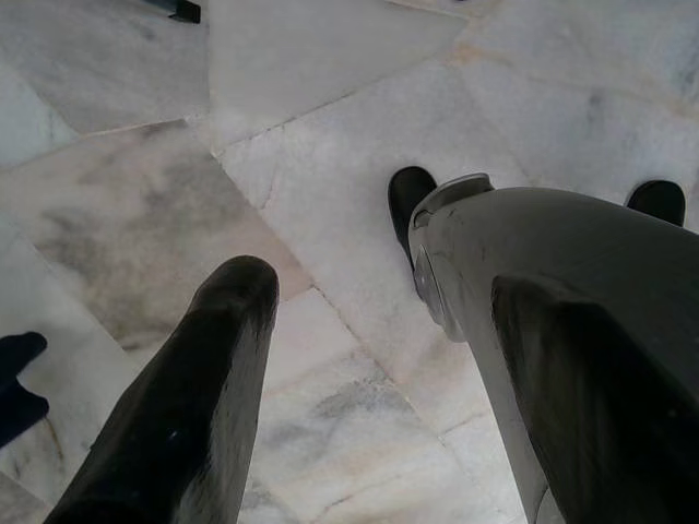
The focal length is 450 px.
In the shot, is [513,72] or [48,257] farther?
[48,257]

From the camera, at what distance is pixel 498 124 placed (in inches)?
22.85

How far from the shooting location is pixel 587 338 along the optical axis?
0.068m

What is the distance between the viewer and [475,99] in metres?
0.575

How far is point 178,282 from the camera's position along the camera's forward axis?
2.126ft

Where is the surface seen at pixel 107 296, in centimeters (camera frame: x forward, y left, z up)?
(66.1, 36.8, -5.2)

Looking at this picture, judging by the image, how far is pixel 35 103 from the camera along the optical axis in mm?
609

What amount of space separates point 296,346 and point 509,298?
1.933 ft

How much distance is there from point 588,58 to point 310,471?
2.334 feet

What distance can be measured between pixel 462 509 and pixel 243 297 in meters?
0.761

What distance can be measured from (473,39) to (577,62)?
13.6cm

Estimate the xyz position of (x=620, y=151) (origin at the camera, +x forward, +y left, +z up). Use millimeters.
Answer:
(578, -353, 145)

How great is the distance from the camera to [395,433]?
26.71 inches

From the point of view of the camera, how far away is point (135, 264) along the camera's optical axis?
0.647 m

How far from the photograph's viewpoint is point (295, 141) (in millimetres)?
597

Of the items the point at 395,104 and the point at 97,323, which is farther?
the point at 97,323

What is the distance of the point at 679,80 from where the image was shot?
0.556 m

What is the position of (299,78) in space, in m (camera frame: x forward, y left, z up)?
(0.580, 0.070, 0.241)

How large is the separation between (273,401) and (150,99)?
468 mm

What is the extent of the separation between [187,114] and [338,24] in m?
0.233

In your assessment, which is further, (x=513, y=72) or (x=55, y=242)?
(x=55, y=242)
